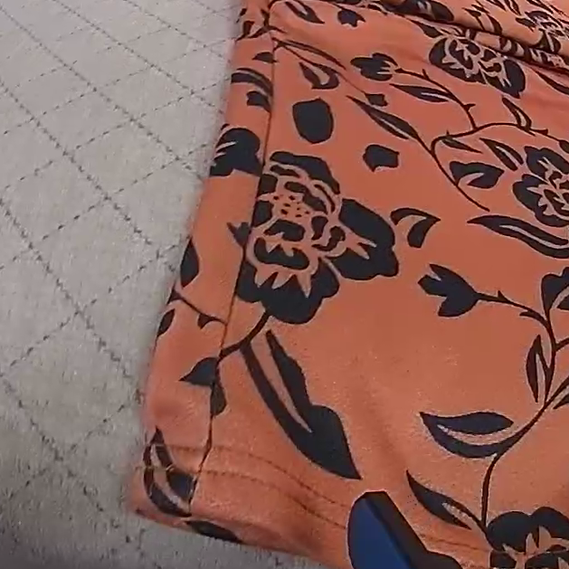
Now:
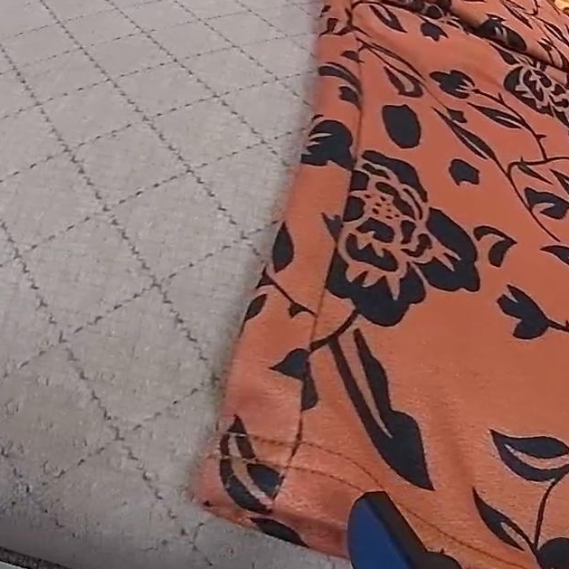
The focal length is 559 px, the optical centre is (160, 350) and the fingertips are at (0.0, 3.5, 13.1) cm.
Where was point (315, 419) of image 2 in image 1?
[224, 424]
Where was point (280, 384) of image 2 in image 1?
[190, 394]
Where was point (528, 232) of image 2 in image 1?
[454, 207]
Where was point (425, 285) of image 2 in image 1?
[338, 277]
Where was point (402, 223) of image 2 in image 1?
[312, 220]
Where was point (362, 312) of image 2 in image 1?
[273, 313]
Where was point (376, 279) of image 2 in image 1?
[286, 278]
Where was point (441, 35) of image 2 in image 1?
[359, 20]
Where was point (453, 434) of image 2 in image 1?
[379, 421]
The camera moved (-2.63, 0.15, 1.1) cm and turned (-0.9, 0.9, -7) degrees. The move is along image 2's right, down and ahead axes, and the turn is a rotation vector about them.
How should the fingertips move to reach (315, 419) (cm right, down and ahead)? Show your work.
Match in image 1: (224, 424)
Lens distortion: small
Corrected for the turn = (224, 424) rotated by (0.9, -0.9, 7) degrees = (206, 422)
Parallax in x = 206 − 315 = -109 px
Pixels from centre = 206 − 160 = 46 px
Depth = (focal length × move right − pixels from centre × move ahead) / parallax = (559 × (-2.63) − 46 × 1.1) / (-109) = (-1470.17 − 50.6) / (-109) = -1520.77 / (-109) = 14.0 cm
Right of the camera ≈ 4.0 cm
Down from the camera ≈ 1.8 cm
From the fingertips = (right, down, depth) − fingertips = (4.0, 1.8, 14.0) − (0.0, 3.5, 13.1) = (4.0, -1.7, 0.9) cm
Between the fingers? maybe
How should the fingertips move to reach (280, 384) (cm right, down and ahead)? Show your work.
Match in image 1: (190, 394)
Lens distortion: small
Corrected for the turn = (190, 394) rotated by (0.9, -0.9, 7) degrees = (176, 388)
Parallax in x = 176 − 280 = -104 px
Pixels from centre = 176 − 160 = 16 px
Depth = (focal length × move right − pixels from centre × move ahead) / parallax = (559 × (-2.63) − 16 × 1.1) / (-104) = (-1470.17 − 17.6) / (-104) = -1487.77 / (-104) = 14.3 cm
Right of the camera = (x − centre x) × depth / focal length = (280 − 160) × 14.3 / 559 = 3.1 cm
Down from the camera = (y − centre y) × depth / focal length = (384 − 350) × 14.3 / 559 = 0.9 cm
From the fingertips = (right, down, depth) − fingertips = (3.1, 0.9, 14.3) − (0.0, 3.5, 13.1) = (3.1, -2.6, 1.2) cm
Between the fingers? no
